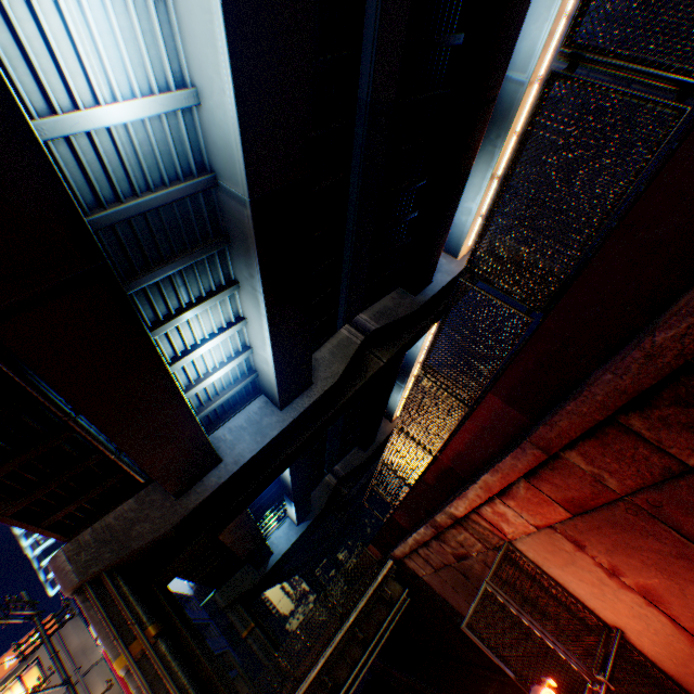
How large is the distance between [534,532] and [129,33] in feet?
40.3

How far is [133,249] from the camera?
8.48 metres

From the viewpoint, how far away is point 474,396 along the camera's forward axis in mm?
6430

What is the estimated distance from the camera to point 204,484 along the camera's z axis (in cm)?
1414

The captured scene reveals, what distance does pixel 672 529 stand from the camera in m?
4.86

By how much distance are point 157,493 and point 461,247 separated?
22469mm

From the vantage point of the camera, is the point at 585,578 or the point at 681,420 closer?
the point at 681,420

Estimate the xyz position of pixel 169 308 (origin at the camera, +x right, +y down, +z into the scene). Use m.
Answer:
(-5.20, -1.13, 10.18)

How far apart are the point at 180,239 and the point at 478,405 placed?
8423 millimetres

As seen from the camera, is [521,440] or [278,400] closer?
[521,440]

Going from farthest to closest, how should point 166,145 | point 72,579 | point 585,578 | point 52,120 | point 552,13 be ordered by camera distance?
point 552,13 > point 72,579 > point 166,145 > point 585,578 > point 52,120

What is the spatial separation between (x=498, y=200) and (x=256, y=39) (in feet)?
18.4

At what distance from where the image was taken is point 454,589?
1257 cm

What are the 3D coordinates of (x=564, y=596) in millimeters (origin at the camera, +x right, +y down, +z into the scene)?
(4685, 5385, 7477)

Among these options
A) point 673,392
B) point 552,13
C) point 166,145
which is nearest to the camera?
point 673,392

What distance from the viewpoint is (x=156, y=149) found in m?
7.47

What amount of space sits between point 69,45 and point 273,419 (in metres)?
13.4

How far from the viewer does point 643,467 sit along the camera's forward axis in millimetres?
4574

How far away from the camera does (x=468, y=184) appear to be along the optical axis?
2125 cm

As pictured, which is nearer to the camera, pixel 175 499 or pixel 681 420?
pixel 681 420

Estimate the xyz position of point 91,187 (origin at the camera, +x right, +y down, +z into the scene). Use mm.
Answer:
(-5200, -3257, 7066)

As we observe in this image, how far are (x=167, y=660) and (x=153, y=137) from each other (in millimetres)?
15299

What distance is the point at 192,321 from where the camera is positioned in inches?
443
